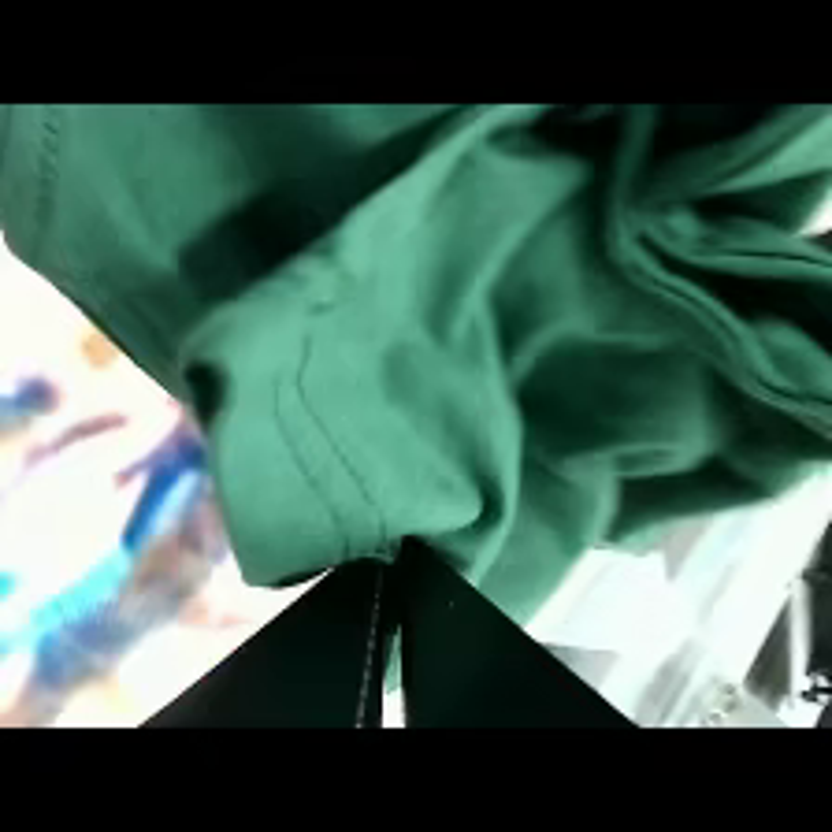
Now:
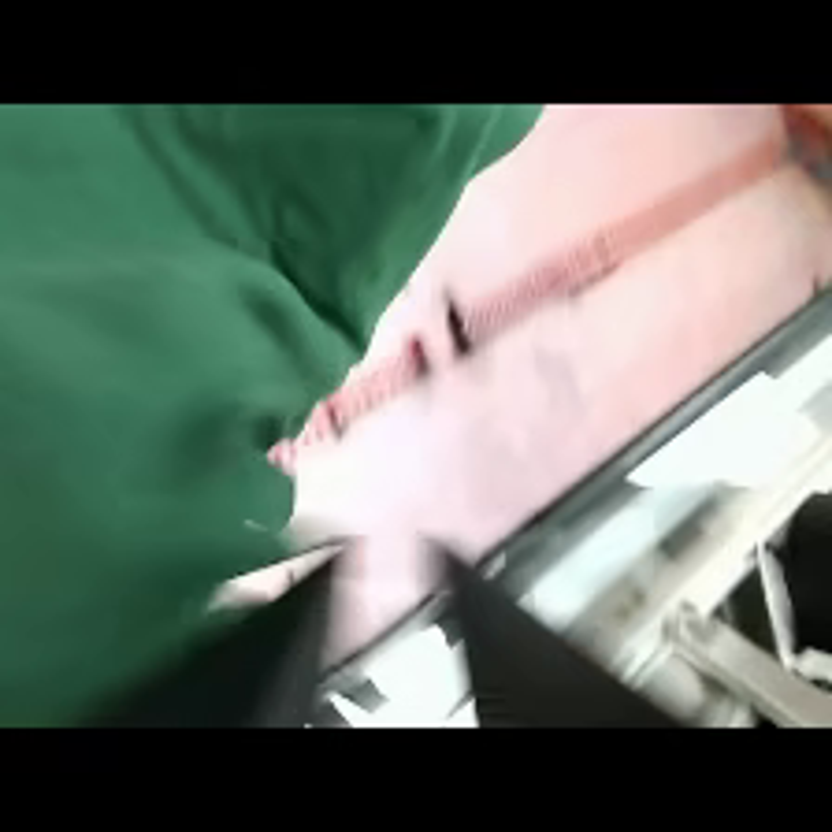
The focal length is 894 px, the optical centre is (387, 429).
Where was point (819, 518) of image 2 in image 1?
out of view
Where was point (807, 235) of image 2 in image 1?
out of view
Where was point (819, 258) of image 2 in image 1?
out of view
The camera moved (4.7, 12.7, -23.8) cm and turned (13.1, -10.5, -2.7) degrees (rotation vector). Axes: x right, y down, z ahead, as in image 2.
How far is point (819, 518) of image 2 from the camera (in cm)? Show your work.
In image 1: out of view, so can't triangulate
Estimated depth ≈ 70.4 cm
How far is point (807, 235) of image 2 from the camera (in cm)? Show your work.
In image 1: out of view, so can't triangulate
Estimated depth ≈ 75.2 cm
